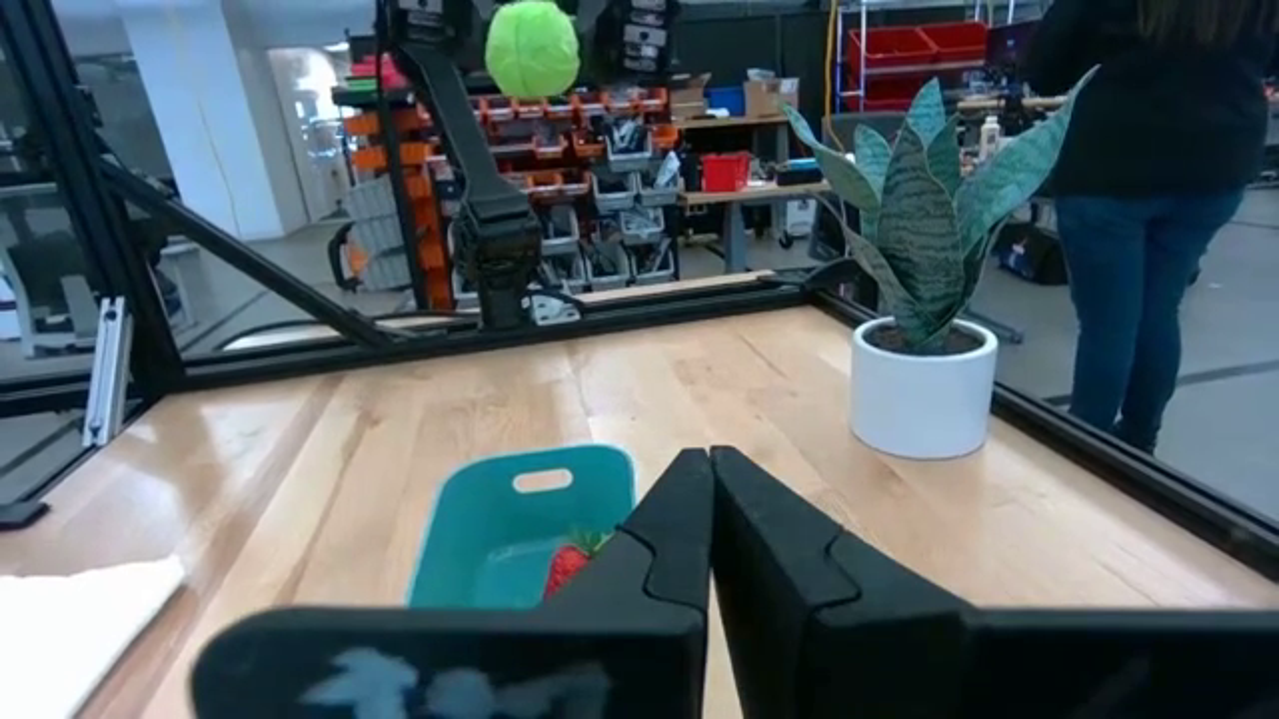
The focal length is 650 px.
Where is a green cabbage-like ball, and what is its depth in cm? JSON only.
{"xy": [530, 50], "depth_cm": 33.2}
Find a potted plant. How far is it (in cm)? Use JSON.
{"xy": [934, 210], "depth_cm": 37.1}
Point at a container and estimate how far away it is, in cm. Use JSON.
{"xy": [500, 528], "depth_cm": 37.1}
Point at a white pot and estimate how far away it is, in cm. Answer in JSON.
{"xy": [922, 396], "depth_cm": 42.5}
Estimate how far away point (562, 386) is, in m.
0.606
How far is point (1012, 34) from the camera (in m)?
3.533
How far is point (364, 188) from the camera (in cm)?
252.5
